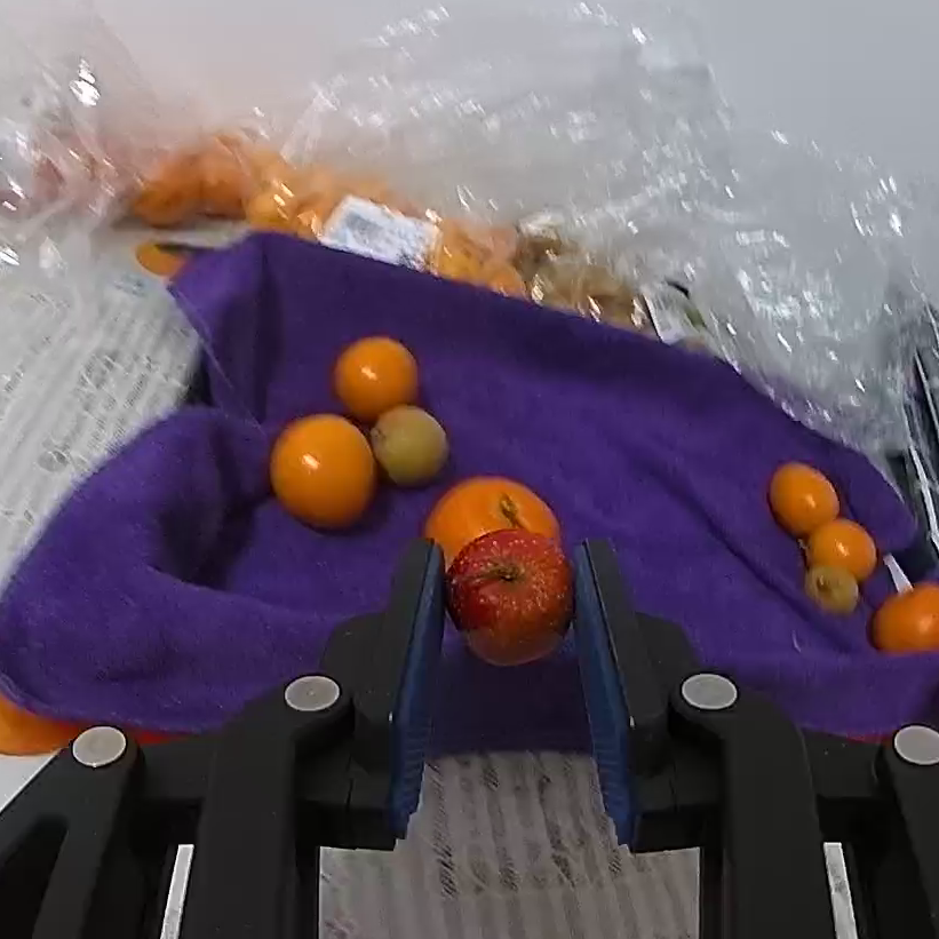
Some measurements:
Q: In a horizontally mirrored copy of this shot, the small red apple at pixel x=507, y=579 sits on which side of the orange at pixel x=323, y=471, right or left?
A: left
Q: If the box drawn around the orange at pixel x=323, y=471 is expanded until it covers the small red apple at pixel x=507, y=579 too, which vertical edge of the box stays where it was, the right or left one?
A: left
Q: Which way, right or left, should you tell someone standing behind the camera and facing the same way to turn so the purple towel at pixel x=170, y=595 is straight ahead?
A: left
